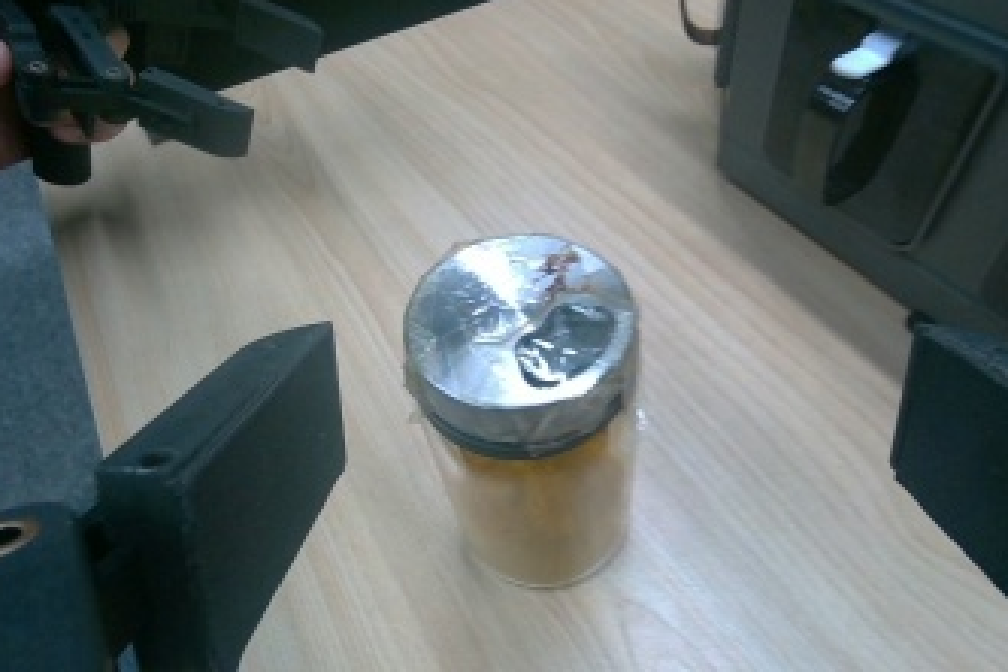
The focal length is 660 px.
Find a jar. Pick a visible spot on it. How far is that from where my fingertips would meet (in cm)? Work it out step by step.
Where the fingertips would meet: at (611, 348), depth ≈ 11.2 cm
Jar: at (522, 307), depth ≈ 15.9 cm
Ahead = object depth − fingertip depth = 15.9 − 11.2 = 4.7 cm
Right of the fingertips ≈ -1.8 cm
Down from the fingertips ≈ -0.7 cm
Distance = √(ahead² + right² + down²) = √(4.7² + (-1.8)² + (-0.7)²) = 5.1 cm
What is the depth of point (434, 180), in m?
0.362
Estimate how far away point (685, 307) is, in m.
0.286
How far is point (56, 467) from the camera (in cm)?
92.0
